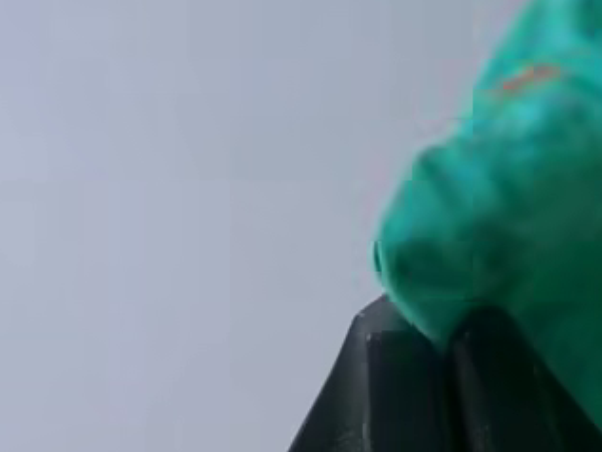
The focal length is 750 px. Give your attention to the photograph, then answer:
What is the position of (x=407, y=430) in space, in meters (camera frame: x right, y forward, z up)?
(0.010, 0.067, -0.019)

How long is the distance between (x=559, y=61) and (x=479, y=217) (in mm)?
21

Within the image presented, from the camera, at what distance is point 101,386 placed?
1.744 feet

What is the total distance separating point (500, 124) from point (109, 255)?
1.479 ft

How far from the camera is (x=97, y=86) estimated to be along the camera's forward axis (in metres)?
0.47

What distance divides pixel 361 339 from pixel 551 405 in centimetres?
2.0

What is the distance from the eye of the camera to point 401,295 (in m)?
0.08

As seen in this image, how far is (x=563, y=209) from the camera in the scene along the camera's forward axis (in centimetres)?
8.1

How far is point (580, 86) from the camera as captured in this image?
8.1 cm

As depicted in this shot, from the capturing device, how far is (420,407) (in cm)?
7.0

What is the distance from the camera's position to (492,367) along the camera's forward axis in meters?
0.07

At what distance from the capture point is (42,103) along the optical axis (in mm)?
481

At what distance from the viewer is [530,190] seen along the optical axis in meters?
0.08

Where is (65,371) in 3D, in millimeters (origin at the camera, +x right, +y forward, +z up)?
(-167, 532, -104)

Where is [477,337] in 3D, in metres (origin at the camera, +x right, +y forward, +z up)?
(0.018, 0.074, -0.011)
